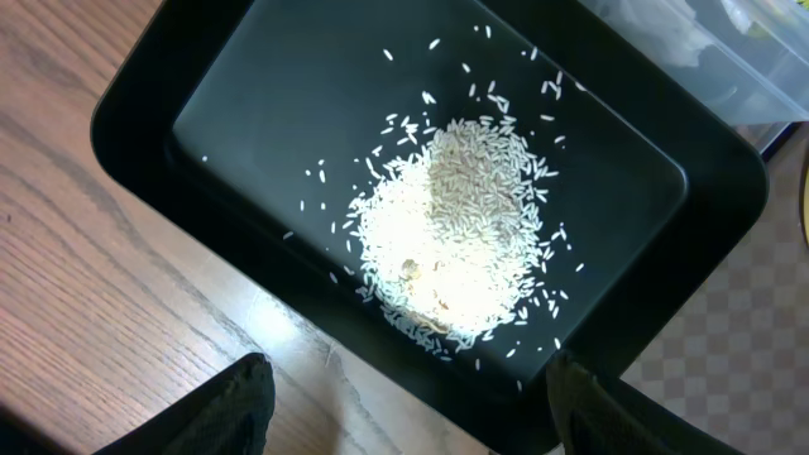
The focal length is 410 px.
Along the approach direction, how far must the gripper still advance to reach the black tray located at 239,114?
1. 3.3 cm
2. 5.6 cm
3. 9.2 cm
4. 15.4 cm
4. 15.4 cm
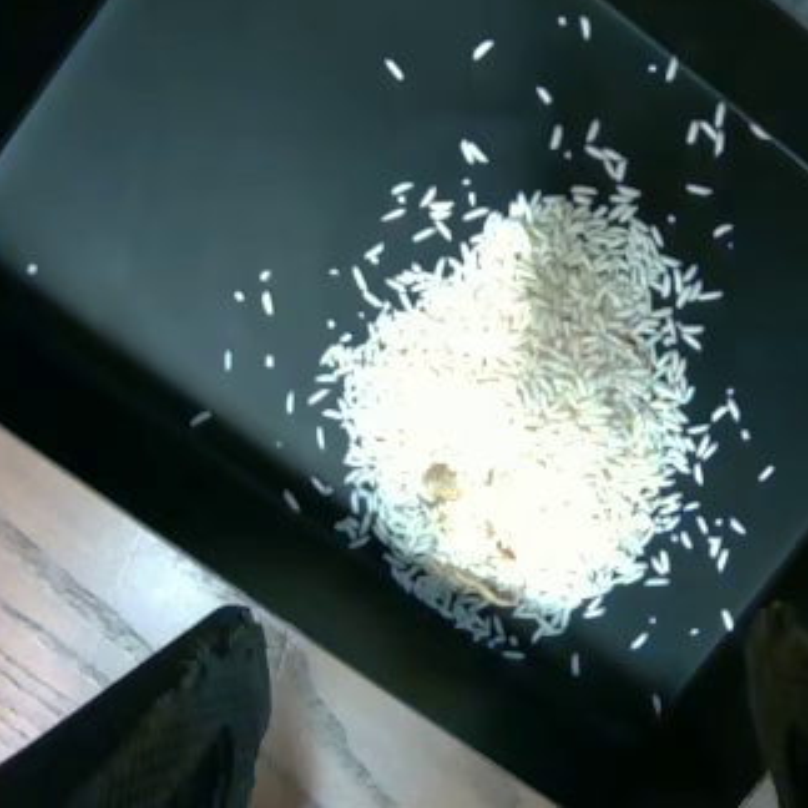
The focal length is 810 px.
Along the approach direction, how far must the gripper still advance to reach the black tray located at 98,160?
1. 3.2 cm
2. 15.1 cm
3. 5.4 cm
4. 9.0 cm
2. 15.1 cm
